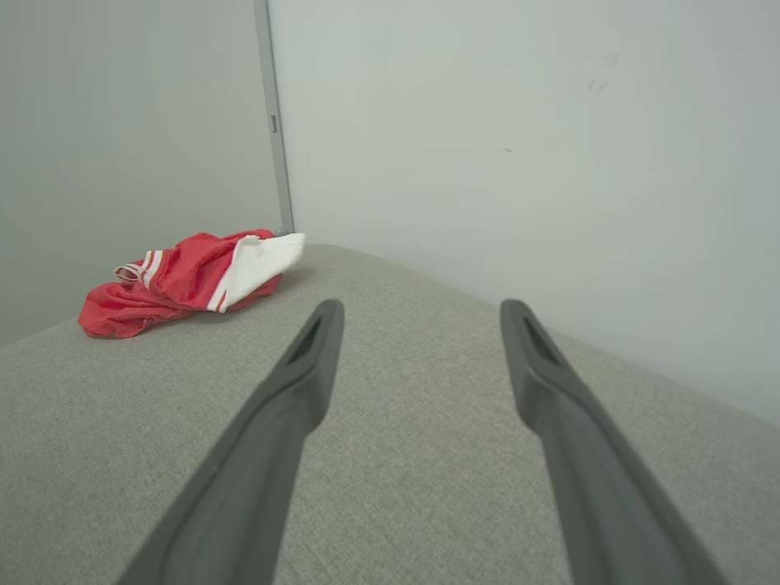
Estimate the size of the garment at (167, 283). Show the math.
Real size: about 25.3 cm
Opposite edges: (84, 305), (302, 250)
Size in pixels = sqrt((302 - 84)^2 + (305 - 250)^2) = 225 px
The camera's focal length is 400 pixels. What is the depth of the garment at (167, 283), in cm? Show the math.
Distance from the camera = focal length * real size / size in pixels = 400 * 25.3 / 225 = 45.0 cm
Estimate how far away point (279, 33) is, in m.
0.873
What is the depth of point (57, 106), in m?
0.641
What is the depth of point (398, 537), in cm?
23.4
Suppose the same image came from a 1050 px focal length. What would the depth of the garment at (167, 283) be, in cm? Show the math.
Distance from the camera = focal length * real size / size in pixels = 1050 * 25.3 / 225 = 118.1 cm
